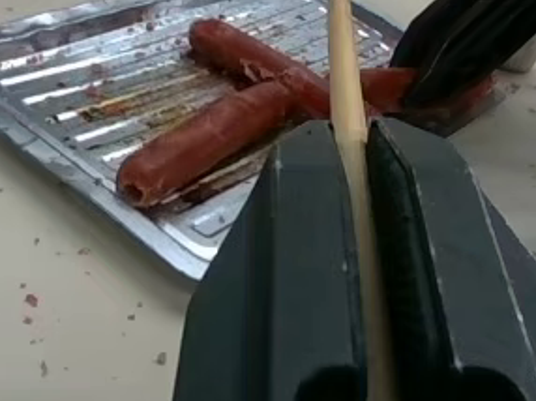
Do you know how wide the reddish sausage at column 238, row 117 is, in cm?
1.8cm
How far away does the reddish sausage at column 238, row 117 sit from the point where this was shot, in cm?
25.8cm
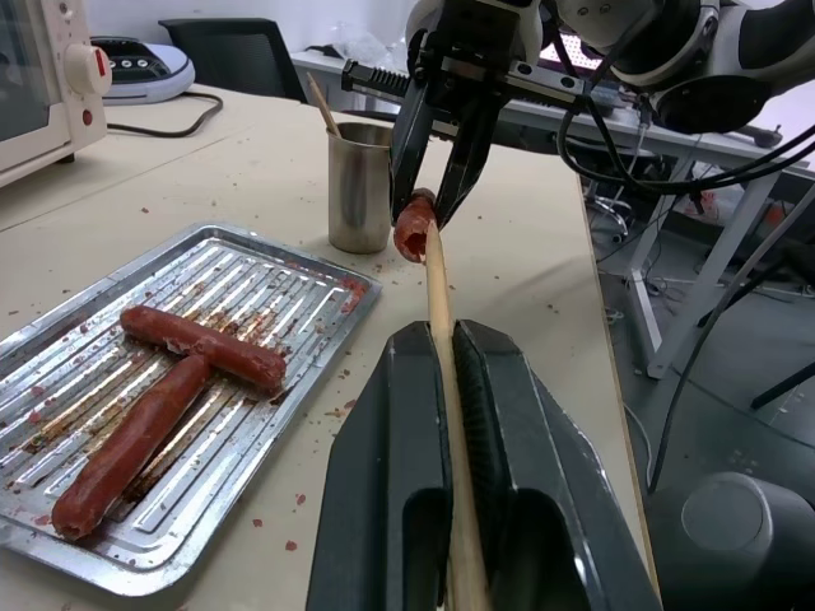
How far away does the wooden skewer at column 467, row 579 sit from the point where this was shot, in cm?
6.4cm
